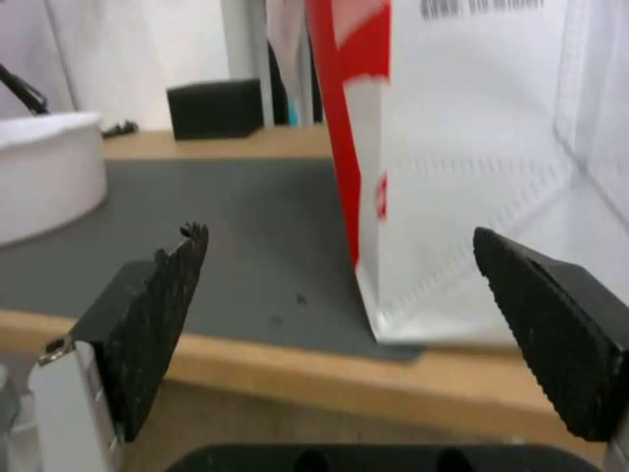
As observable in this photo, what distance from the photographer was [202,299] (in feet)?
0.975

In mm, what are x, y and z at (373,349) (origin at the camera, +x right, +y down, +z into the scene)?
(44, 64, 242)

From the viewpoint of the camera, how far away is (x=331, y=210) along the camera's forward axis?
421 mm

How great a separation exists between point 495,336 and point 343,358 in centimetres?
10.9

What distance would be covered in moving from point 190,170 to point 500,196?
537 mm

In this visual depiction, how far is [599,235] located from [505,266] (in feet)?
0.455

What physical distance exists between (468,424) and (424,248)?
100 mm

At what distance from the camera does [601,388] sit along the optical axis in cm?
7.1

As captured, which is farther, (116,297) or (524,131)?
(524,131)

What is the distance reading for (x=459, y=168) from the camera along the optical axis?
198 mm

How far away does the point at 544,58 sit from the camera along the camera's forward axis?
172mm

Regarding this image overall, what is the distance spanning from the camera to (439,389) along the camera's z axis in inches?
8.72

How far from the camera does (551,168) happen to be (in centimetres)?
18.6

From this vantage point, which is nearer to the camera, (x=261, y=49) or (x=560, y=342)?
(x=560, y=342)

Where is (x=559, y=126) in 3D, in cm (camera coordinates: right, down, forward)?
(13.9, -4.8, 17.9)

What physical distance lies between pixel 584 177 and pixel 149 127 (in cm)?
104.6

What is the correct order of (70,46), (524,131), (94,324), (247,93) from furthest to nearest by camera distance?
(70,46)
(247,93)
(524,131)
(94,324)

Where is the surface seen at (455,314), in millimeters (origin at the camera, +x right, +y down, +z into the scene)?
(100, 42, 228)

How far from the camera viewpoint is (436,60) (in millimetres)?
185

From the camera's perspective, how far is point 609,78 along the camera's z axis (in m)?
0.168

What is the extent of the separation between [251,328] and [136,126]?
35.56 inches

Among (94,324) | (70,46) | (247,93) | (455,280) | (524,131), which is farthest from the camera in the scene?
(70,46)

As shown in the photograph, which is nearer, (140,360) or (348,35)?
(140,360)
